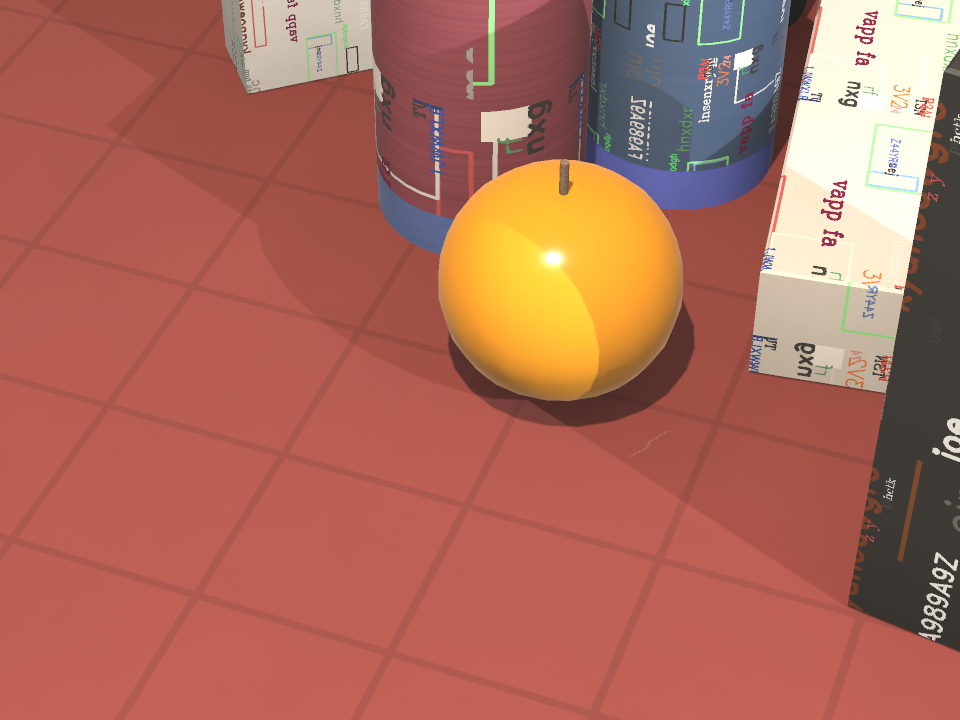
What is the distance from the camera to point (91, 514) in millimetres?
575

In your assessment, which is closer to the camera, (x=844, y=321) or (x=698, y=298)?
(x=844, y=321)

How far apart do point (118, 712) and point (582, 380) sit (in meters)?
0.148

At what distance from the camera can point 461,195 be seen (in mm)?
633

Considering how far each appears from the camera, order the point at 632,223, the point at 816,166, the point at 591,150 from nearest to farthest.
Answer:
the point at 632,223 < the point at 816,166 < the point at 591,150

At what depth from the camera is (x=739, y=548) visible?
1.858ft

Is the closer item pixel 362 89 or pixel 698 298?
pixel 698 298

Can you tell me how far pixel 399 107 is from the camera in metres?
0.624

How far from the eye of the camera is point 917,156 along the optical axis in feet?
2.048

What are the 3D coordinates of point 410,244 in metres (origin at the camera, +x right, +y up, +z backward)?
(-0.021, 0.035, -0.655)

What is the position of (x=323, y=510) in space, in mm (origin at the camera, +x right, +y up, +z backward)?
(-41, -40, -576)

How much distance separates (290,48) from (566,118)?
0.117 meters

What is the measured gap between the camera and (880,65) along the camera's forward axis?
0.656m

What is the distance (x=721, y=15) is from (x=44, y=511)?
233 mm

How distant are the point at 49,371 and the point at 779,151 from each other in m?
0.238

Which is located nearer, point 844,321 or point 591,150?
point 844,321

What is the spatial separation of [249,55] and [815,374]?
215mm

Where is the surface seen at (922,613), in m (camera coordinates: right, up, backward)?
(0.109, -0.063, -0.539)

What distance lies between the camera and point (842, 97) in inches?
25.38

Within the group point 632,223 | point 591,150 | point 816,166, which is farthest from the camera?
point 591,150

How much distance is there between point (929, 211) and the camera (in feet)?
1.515

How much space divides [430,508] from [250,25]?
194mm

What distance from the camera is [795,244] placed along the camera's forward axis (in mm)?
596
